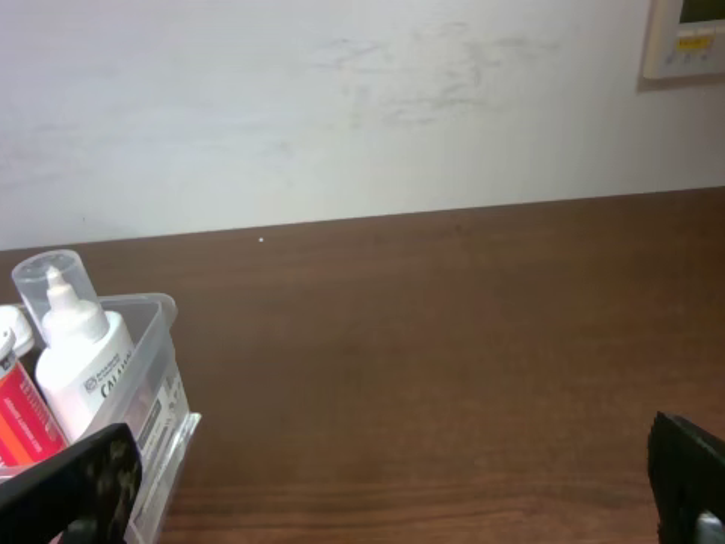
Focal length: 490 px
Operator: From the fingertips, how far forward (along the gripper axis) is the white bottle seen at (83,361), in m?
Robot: 0.130 m.
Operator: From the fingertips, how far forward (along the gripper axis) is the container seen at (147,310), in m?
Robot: 0.180 m.
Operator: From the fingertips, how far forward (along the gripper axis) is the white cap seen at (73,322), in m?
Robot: 0.136 m.
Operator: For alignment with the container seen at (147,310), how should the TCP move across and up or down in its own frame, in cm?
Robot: 13.5 cm to the left, 7.0 cm down.
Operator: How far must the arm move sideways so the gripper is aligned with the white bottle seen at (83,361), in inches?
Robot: 5.8 in to the left.
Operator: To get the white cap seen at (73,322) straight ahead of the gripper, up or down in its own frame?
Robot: Down.
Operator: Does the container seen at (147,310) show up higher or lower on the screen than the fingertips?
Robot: Higher.
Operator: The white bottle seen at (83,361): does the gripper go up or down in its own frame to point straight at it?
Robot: Down.
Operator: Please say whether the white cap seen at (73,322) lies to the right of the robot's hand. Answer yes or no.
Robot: No.
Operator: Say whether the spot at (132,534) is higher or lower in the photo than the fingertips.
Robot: Lower.
